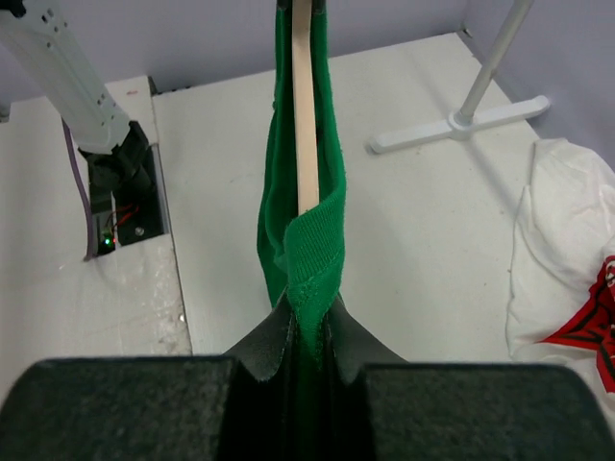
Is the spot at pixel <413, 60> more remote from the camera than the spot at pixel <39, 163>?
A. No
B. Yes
B.
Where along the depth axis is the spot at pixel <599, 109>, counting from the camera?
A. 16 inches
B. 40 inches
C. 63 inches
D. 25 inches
D.
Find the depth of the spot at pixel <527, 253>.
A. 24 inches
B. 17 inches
A.
